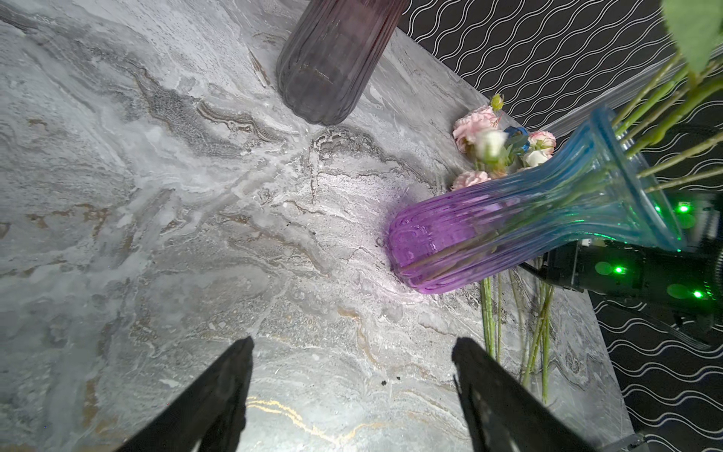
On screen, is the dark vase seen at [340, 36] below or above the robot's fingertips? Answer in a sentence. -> The dark vase seen at [340, 36] appears above the robot's fingertips in the picture.
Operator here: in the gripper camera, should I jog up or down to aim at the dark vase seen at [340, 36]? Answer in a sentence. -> In the camera picture, the vertical way to aim at the dark vase seen at [340, 36] is up.
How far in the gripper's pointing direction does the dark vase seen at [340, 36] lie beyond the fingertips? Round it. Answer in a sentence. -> The forward distance from the fingertips along the approach axis to the dark vase seen at [340, 36] is 22cm.
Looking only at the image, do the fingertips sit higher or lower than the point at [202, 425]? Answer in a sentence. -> The fingertips are higher in the image.
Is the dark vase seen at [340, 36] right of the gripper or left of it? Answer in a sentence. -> To bring the tool in line with the dark vase seen at [340, 36], nudge it left.
